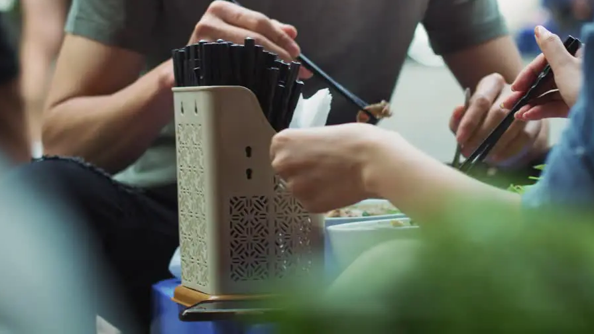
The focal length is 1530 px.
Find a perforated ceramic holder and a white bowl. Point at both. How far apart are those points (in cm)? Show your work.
Perforated ceramic holder: at (236, 200), depth ≈ 139.6 cm
White bowl: at (364, 237), depth ≈ 140.7 cm
Gap in the image plane ≈ 12.2 cm
Depth gap = 140.7 - 139.6 = 1.1 cm
Total distance = √(gap in the image plane² + depth gap²) = √(12.2² + 1.1²) = 12.2 cm
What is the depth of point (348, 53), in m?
1.991
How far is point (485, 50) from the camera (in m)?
2.031
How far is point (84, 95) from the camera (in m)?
1.841
